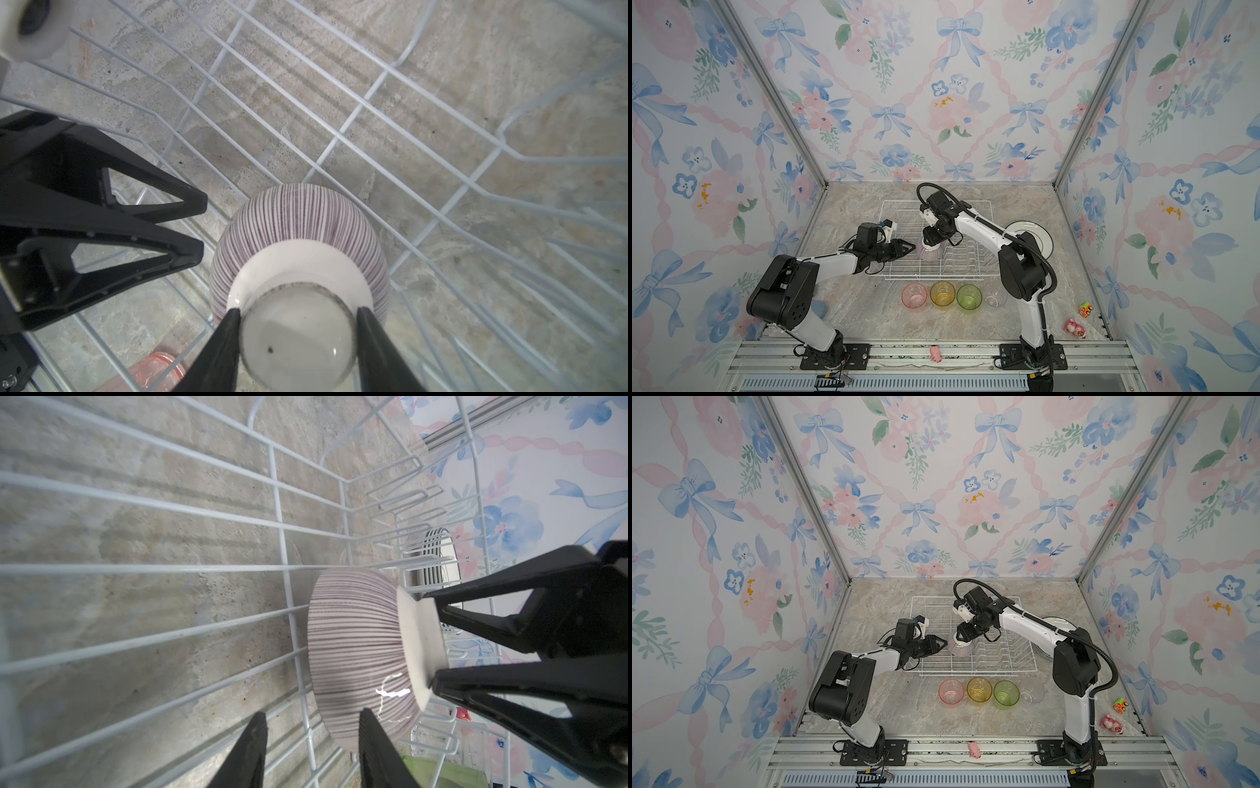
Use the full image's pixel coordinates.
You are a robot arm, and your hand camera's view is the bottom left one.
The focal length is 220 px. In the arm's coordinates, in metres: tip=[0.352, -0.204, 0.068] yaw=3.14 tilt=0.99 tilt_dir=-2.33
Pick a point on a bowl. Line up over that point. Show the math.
Bowl: at (356, 641)
Spot straight below the gripper: (237, 700)
Error right in the picture ≈ 0.021 m
Error up in the picture ≈ 0.032 m
Picture right, in the arm's axes = (cos(yaw), sin(yaw)) = (cos(3.14), sin(3.14)) = (-1.000, 0.002)
Picture up, in the arm's axes = (-sin(yaw), cos(yaw)) = (-0.002, -1.000)
Move = error right · picture right + error up · picture up = 0.021 · (-1.000, 0.002) + 0.032 · (-0.002, -1.000) = (-0.021, -0.032) m
Target = tip + move = (0.352, -0.204) + (-0.021, -0.032) = (0.331, -0.236) m
Length of the move = √((-0.021)² + (-0.032)²) = 0.038 m
Lined up before moving (within 0.02 m)? 0.038 ≥ 0.02, so no
